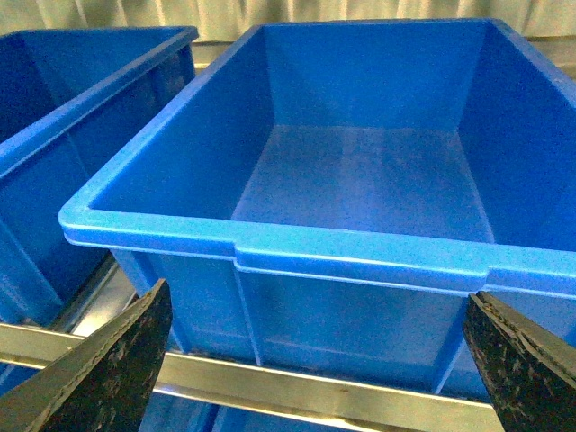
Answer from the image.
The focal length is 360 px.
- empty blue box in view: Yes.
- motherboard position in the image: No motherboard in view.
